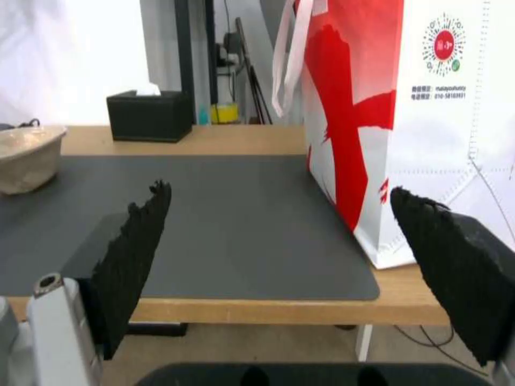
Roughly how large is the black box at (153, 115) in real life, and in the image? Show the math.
Real size ~ 23.5 cm
Opposite edges: (109, 114), (193, 117)
Apparent size = sqrt((193 - 109)**2 + (117 - 114)**2) = 84 px
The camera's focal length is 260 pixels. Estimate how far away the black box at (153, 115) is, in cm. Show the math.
Distance from the camera = focal length * real size / apparent size = 260 * 23.5 / 84 = 72.7 cm
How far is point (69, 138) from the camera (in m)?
0.777
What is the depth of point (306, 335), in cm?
128.1
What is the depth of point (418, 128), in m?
0.280
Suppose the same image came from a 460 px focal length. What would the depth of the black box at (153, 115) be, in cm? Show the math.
Distance from the camera = focal length * real size / apparent size = 460 * 23.5 / 84 = 128.7 cm
